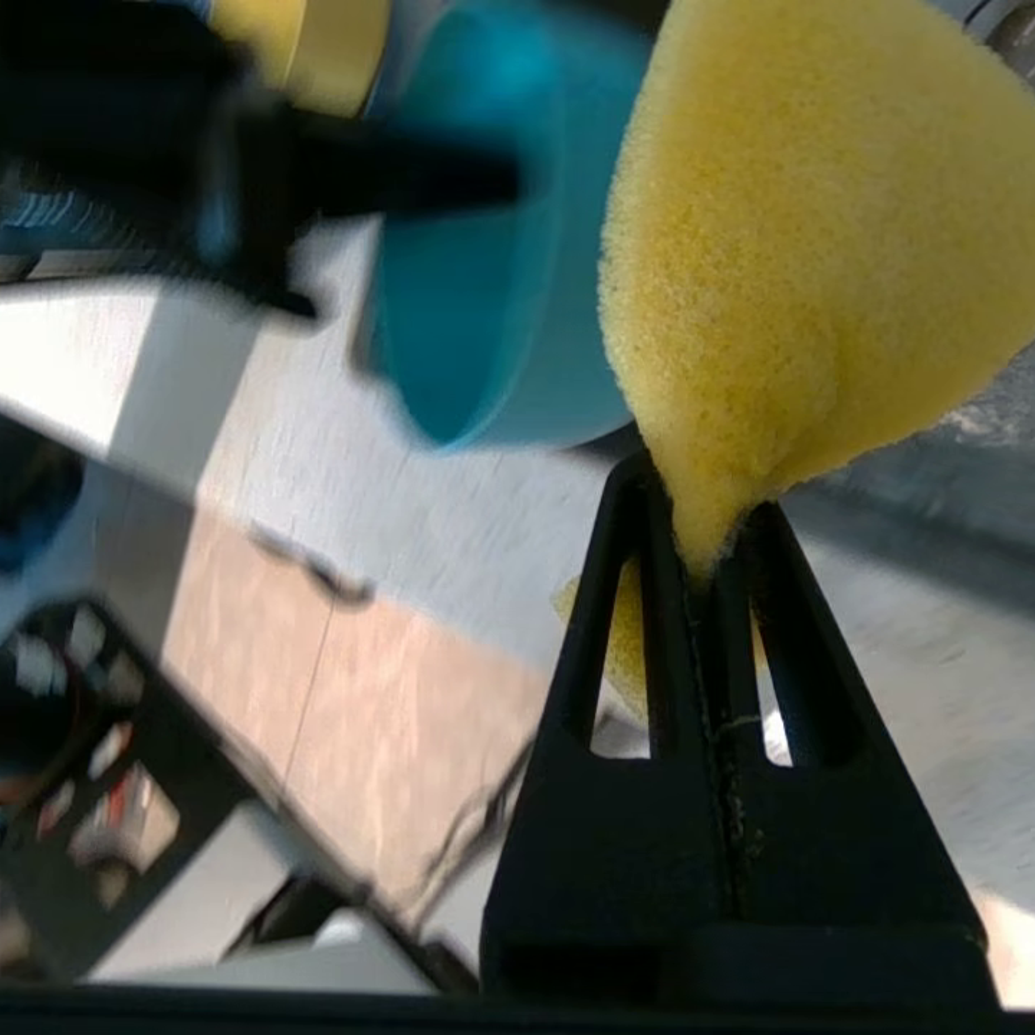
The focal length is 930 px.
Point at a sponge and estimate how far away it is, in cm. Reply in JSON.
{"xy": [858, 206], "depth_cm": 10.3}
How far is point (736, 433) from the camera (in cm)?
10.2
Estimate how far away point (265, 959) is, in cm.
42.3
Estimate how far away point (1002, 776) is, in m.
0.343
